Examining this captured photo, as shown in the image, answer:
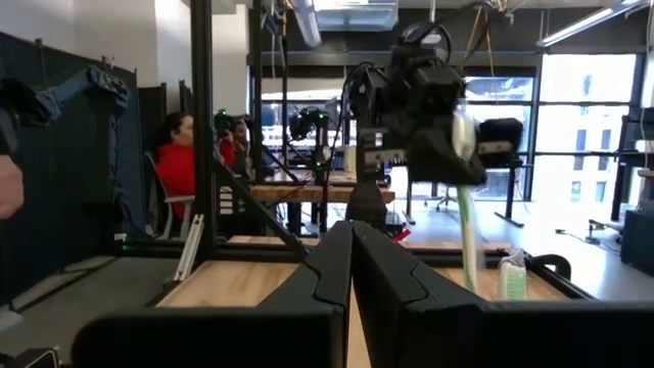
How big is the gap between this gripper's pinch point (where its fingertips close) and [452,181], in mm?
245

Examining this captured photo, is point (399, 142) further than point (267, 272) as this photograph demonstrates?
No

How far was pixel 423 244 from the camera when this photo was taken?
82.3 centimetres

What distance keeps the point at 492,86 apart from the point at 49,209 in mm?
4782

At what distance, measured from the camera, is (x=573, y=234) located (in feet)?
11.099

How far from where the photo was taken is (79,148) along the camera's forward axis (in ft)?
8.989

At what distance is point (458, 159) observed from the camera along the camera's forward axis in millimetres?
317

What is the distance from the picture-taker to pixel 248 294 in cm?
59.6

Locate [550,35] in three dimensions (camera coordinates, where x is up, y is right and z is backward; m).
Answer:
(1.810, 2.805, -4.101)

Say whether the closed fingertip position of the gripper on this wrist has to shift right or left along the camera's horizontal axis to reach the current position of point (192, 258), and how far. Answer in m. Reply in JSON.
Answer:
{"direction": "left", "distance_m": 0.287}

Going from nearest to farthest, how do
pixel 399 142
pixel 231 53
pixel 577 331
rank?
1. pixel 577 331
2. pixel 399 142
3. pixel 231 53

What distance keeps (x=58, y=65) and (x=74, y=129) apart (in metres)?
0.491

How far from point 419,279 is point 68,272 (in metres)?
3.158

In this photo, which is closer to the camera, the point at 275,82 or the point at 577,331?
the point at 577,331

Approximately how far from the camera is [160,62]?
3.413 m

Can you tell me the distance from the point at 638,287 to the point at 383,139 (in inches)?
118.00

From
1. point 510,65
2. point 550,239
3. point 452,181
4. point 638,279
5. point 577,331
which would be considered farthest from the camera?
point 510,65

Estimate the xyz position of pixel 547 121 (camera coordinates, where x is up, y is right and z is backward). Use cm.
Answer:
(76.7, 286.0, -424.8)

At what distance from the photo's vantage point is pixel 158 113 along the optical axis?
11.319 ft

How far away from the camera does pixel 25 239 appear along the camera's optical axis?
227.7 centimetres

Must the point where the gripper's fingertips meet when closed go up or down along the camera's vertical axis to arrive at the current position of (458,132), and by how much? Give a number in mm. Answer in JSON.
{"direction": "up", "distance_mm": 67}

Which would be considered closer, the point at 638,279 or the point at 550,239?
the point at 638,279

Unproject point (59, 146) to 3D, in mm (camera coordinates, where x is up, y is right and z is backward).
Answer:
(270, -2101, -2613)

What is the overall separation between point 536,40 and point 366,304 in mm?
5143

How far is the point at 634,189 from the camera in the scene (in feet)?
11.111

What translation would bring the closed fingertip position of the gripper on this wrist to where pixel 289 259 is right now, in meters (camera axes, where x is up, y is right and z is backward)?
(-0.156, -0.089, -0.636)

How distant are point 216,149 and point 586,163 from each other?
5002 millimetres
